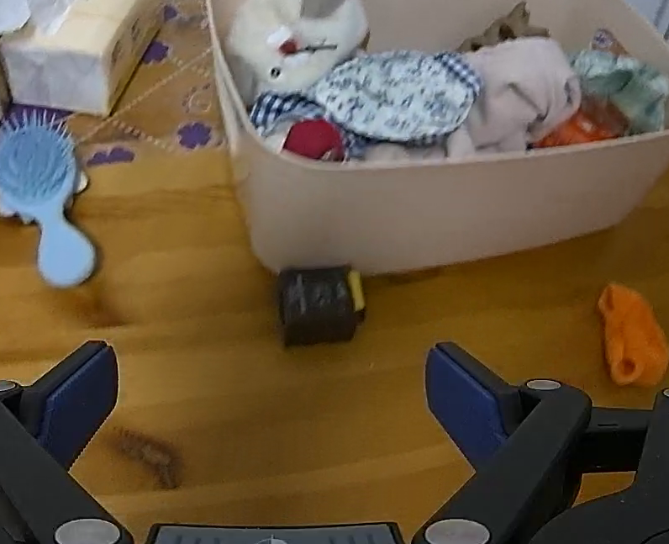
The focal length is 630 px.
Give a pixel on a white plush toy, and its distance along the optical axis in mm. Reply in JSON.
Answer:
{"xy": [295, 26], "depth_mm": 384}

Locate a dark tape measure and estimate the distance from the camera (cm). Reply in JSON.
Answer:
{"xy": [318, 306], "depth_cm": 33.1}

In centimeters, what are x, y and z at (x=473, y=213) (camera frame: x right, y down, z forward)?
(7.4, -3.0, 32.7)

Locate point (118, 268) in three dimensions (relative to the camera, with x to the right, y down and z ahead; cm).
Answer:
(-12.7, -0.1, 35.8)

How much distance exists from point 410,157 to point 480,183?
59 mm

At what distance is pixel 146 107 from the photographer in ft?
1.43

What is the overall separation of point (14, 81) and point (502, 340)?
37.7 centimetres

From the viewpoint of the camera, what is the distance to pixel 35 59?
0.38 meters

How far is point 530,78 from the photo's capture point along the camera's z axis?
1.151 feet

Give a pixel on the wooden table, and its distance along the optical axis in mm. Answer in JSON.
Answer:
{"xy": [190, 324], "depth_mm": 342}

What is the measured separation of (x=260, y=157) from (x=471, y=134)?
150 millimetres

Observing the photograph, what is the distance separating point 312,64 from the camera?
393 mm

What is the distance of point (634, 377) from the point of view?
1.155 ft

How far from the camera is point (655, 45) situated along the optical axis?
1.239 feet

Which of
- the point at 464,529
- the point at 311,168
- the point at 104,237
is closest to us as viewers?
the point at 464,529

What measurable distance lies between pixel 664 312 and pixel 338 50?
285mm

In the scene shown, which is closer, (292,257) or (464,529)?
(464,529)

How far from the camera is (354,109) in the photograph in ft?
1.13

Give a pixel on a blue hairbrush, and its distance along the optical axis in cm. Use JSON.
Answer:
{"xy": [40, 181], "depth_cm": 35.7}

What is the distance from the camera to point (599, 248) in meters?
0.42

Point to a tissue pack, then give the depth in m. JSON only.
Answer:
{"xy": [81, 39], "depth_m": 0.375}

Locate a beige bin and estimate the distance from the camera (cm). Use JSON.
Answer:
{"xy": [486, 206], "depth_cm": 32.3}

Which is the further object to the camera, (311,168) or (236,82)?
(236,82)
